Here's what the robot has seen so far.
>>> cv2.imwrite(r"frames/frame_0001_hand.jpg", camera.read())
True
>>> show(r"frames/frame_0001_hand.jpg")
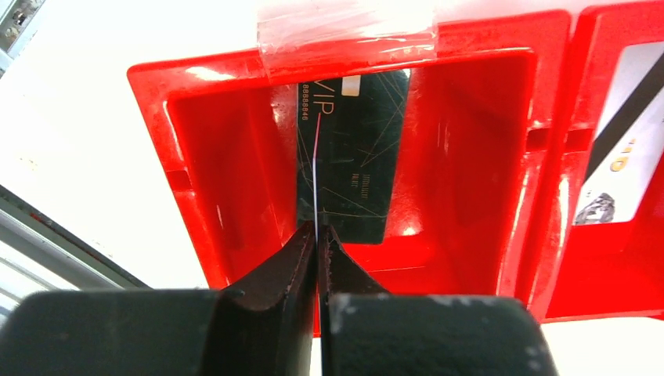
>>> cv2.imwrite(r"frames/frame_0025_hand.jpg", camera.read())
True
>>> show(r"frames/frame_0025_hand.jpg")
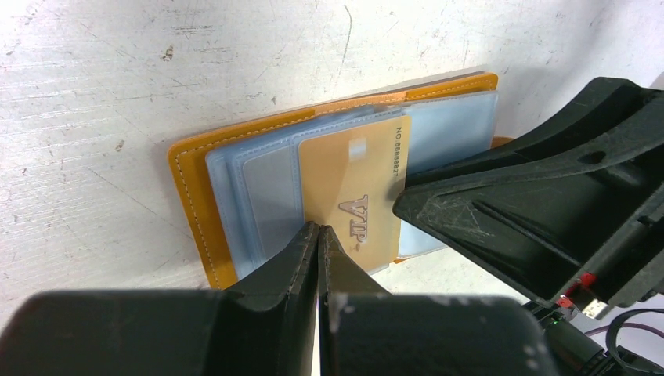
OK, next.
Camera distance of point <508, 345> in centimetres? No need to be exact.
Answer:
3
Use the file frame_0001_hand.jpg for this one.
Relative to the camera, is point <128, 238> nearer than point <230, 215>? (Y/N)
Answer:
N.
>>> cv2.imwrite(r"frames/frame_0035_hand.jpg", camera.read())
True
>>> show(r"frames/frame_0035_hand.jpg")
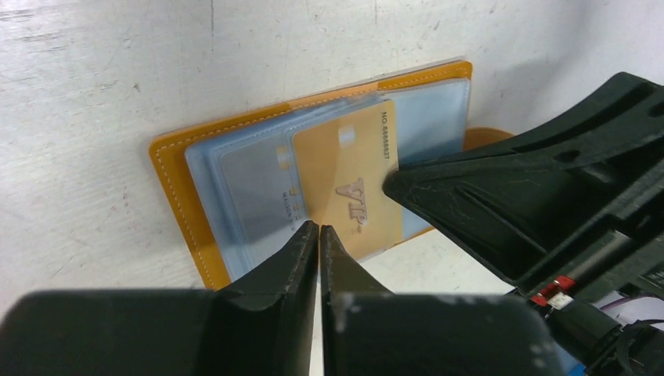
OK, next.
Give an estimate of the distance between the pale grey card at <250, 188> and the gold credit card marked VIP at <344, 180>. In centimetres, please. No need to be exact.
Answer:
5
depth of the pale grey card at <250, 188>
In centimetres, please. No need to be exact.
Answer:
14
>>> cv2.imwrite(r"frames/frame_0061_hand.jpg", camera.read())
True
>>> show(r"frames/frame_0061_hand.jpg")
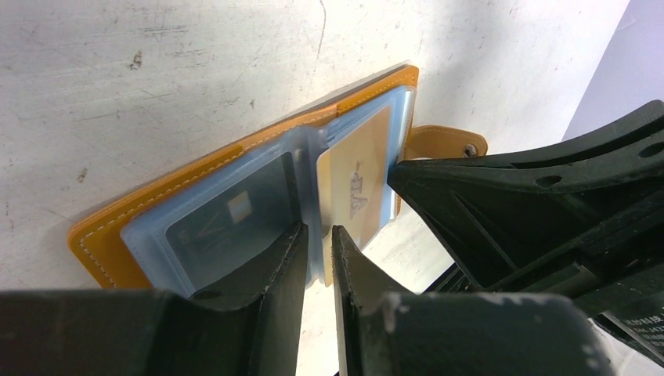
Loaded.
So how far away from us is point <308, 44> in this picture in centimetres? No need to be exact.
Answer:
12
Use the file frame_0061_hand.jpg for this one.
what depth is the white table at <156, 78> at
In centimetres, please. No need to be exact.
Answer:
9
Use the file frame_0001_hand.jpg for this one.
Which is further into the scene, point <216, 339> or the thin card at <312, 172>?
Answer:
thin card at <312, 172>
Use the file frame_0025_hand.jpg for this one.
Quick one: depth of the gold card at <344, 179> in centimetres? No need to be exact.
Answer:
15
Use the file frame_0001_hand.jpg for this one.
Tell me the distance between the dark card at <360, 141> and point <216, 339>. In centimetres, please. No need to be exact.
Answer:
15
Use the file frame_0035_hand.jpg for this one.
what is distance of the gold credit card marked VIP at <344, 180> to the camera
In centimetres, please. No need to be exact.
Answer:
17
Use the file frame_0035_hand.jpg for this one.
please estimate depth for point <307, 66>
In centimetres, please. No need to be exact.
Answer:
14
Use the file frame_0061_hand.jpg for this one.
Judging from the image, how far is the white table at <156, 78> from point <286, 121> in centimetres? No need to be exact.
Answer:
5
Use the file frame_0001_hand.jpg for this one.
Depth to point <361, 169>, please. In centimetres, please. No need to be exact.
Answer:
19
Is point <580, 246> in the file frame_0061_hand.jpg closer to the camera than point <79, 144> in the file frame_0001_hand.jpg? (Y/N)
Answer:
Y.
